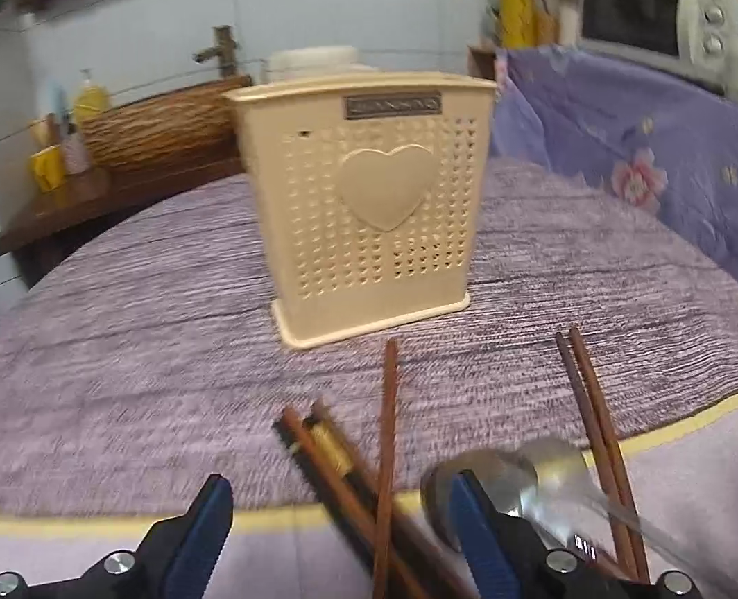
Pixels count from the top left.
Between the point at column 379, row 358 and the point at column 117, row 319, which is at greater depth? The point at column 117, row 319.
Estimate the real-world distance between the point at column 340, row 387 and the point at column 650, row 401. 19.3 cm.
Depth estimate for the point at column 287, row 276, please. 23.6 cm.
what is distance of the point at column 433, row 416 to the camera 21.7 cm.
